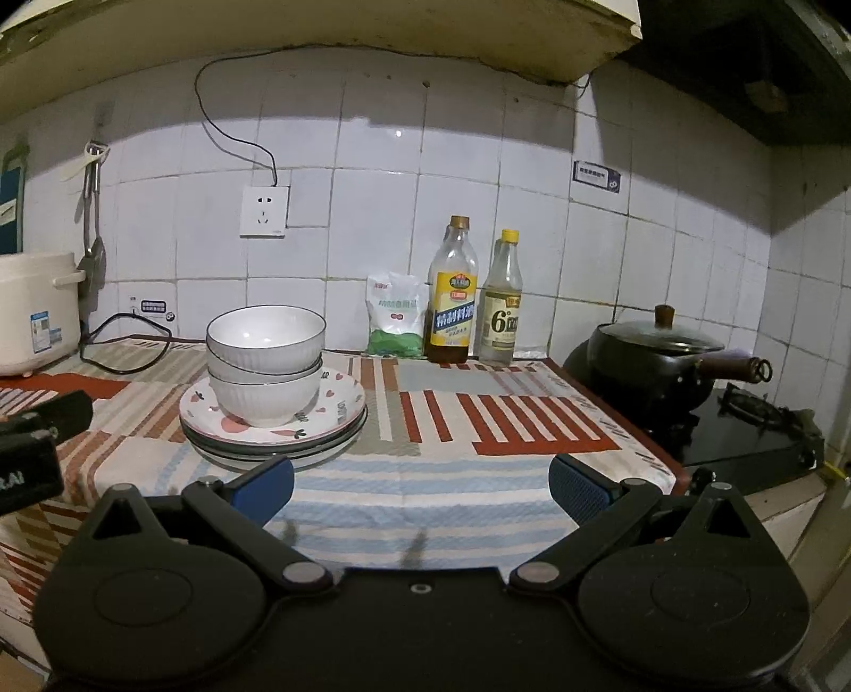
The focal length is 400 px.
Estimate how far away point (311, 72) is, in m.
0.562
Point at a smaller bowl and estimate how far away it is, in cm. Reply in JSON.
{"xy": [261, 404], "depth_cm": 35.3}
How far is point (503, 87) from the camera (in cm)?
61.5
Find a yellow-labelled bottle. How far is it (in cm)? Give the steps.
Pixel: (453, 272)
Edge pixels: (430, 288), (475, 291)
Apparent size = √((475 − 430)² + (291 − 288)²) = 45 px
Real size ≈ 7.9 cm
Distance from the camera = focal length × real size / apparent size = 400 × 7.9 / 45 = 70.2 cm
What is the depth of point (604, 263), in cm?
76.1
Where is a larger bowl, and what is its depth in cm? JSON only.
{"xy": [291, 328], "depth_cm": 41.6}
